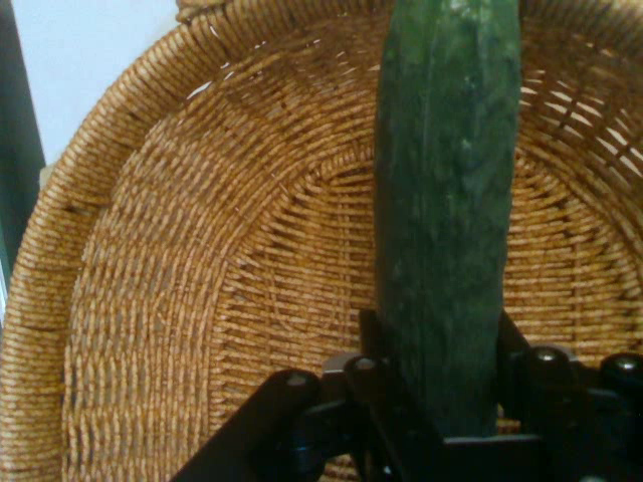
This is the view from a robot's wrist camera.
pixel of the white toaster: Not in this picture
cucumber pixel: <443, 222>
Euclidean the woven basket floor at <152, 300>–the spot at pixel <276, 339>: 0.054 metres
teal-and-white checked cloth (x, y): Not found
